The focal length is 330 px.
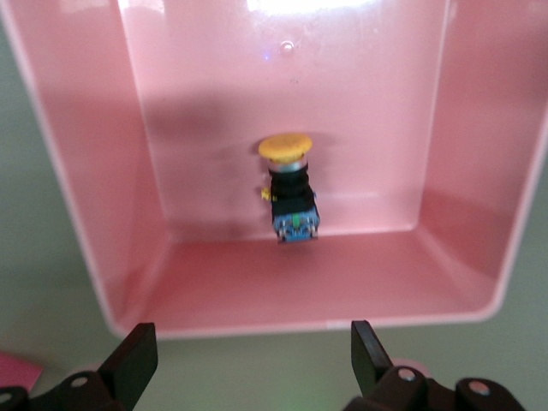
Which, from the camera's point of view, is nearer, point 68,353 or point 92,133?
point 92,133

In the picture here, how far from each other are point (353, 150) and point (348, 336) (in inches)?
7.78

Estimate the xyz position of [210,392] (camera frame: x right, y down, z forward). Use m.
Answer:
(-0.075, 0.212, 0.375)

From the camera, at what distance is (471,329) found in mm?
342

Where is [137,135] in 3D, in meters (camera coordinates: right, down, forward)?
(-0.100, -0.051, 0.238)

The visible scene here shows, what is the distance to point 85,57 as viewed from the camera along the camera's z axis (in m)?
0.182

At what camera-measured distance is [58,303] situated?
1.037 ft

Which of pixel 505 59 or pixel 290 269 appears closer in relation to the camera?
pixel 505 59

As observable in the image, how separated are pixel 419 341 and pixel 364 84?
27.1 cm

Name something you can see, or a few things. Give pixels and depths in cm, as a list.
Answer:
- button (291, 187): 23.9 cm

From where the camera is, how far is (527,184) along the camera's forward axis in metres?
0.170

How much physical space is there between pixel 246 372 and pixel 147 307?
188 mm

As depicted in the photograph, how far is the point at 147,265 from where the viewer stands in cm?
24.8

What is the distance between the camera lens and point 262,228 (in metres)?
0.286

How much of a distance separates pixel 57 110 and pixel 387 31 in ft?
0.672

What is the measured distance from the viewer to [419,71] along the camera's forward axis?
0.765ft

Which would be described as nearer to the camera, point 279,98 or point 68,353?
point 279,98

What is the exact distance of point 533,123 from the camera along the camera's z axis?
0.163 m
